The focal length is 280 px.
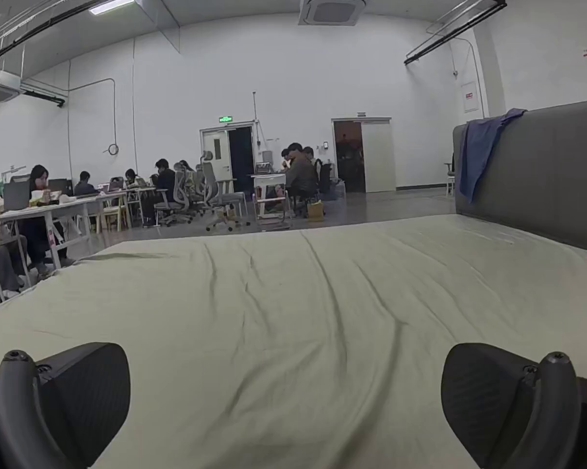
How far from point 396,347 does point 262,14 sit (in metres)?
8.392

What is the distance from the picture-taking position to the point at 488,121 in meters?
1.030

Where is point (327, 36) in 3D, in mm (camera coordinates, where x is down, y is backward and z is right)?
(-5395, -6254, 978)

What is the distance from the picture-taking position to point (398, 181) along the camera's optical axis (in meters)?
7.338

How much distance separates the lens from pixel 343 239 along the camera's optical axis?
1170 millimetres

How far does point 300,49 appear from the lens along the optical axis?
20.722 ft

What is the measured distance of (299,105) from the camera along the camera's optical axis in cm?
669.4

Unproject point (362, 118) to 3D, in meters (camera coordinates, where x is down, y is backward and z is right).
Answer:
(-3.111, -6.873, 1.903)

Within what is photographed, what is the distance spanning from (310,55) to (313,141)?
244.6 cm

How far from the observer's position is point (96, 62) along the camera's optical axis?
579.3 centimetres

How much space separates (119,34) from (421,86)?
8.894 meters

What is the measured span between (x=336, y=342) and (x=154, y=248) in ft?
3.355

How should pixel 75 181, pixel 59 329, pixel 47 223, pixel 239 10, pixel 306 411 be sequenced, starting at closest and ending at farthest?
pixel 306 411
pixel 59 329
pixel 47 223
pixel 239 10
pixel 75 181

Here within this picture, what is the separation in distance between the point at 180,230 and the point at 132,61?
5.823 m

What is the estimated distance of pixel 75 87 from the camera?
5.883 meters

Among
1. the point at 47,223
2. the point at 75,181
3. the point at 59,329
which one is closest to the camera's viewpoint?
the point at 59,329

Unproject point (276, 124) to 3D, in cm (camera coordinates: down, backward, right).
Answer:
(-285.1, -677.4, -43.0)

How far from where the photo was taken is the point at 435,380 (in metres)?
0.344

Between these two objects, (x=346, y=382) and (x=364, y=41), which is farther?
(x=364, y=41)

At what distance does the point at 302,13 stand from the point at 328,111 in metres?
3.497

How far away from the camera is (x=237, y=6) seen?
17.714 feet

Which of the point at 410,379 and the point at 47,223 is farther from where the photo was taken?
the point at 47,223
